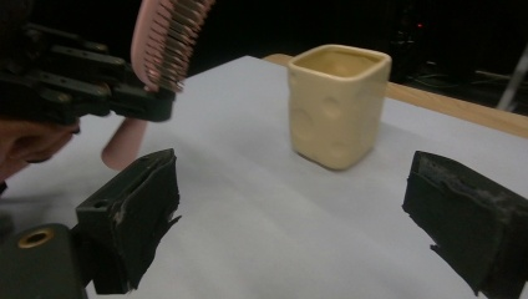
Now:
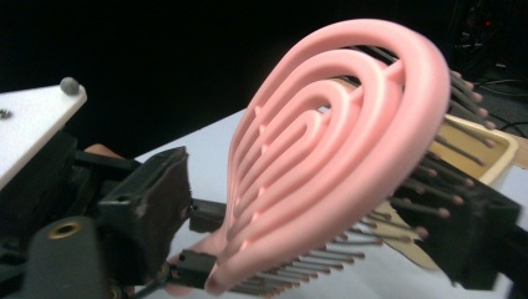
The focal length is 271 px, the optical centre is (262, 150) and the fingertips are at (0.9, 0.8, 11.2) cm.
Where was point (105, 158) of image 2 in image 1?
[51, 29]
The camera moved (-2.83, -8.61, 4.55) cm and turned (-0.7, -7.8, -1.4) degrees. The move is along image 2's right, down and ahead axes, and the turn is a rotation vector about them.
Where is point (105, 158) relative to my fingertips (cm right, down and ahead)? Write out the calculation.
In image 1: (51, 29)
Lens distortion: small
With the camera's turn undone = (51, 29) rotated by (0.7, 7.8, 1.4) degrees = (107, 32)
Disparity in y = 32 - 158 = -126 px
Pixels from centre = 32 - 150 = -118 px
Depth = (focal length * move down - pixels from centre * move ahead) / disparity = (271 * (-8.61) - (-118) * 4.55) / (-126) = (-2333.31 - (-536.9)) / (-126) = -1796.41 / (-126) = 14.3 cm
Right of the camera = (x - centre x) * depth / focal length = (105 - 262) * 14.3 / 271 = -8.3 cm
Down from the camera = (y - centre y) * depth / focal length = (158 - 150) * 14.3 / 271 = 0.4 cm
Offset = (right, down, depth) - fingertips = (-8.3, 0.4, 14.3) - (0.9, 0.8, 11.2) = (-9.2, -0.4, 3.1) cm
Would the fingertips close on that exact spot? no
